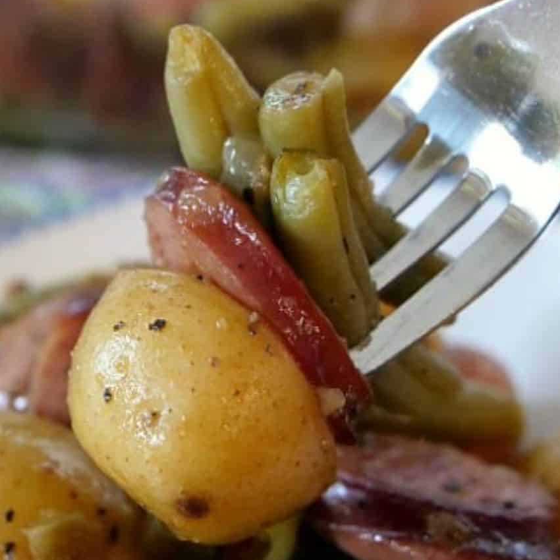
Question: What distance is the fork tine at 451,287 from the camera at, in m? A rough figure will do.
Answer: It's about 0.25 m away.

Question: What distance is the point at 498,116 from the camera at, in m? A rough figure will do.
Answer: It's about 0.26 m away.

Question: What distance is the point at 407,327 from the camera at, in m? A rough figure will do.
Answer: It's about 0.25 m away.

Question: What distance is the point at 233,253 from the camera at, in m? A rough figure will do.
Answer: It's about 0.23 m away.

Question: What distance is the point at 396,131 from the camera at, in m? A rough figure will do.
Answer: It's about 0.27 m away.

